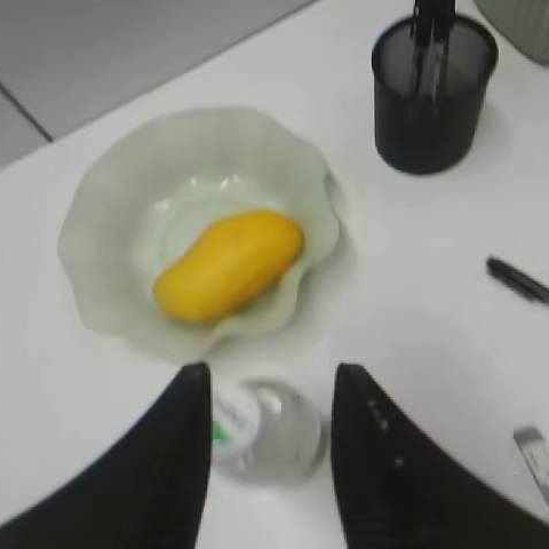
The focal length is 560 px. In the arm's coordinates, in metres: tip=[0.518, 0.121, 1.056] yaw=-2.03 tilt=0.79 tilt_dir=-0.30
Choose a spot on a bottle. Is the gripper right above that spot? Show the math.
Bottle: pixel (269, 428)
Spot straight below the gripper: (330, 469)
Offset right in the picture ≈ -0.019 m
Offset up in the picture ≈ 0.009 m
Picture right, in the arm's axes = (cos(yaw), sin(yaw)) = (cos(-2.03), sin(-2.03)) = (-0.443, -0.896)
Picture up, in the arm's axes = (-sin(yaw), cos(yaw)) = (0.896, -0.443)
Move = offset right × picture right + offset up × picture up = -0.019 × (-0.443, -0.896) + 0.009 × (0.896, -0.443) = (0.016, 0.013) m
New position = tip + move = (0.518, 0.121) + (0.016, 0.013) = (0.534, 0.134) m
Length of the move = √(0.016² + 0.013²) = 0.021 m
Lined up (within 0.02 m)? 0.021 ≥ 0.02, so no
